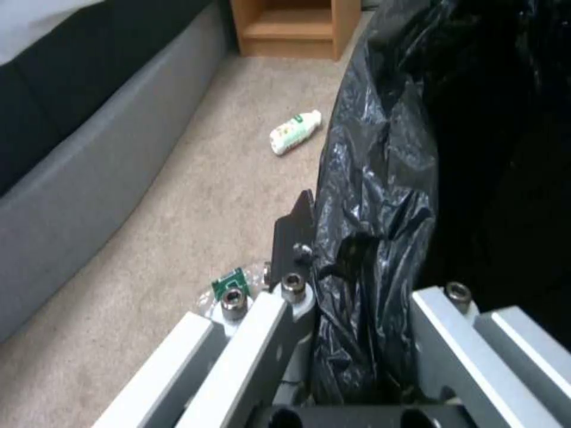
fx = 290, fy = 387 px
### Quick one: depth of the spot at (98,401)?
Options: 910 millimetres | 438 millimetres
438 millimetres

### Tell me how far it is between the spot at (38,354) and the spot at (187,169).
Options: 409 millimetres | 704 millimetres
409 millimetres

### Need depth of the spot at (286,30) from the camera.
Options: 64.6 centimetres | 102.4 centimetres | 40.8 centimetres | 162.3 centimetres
102.4 centimetres

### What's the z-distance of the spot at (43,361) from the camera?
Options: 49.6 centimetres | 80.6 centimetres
49.6 centimetres

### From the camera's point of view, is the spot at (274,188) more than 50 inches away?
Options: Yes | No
No

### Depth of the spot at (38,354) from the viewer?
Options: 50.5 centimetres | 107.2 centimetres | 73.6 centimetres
50.5 centimetres

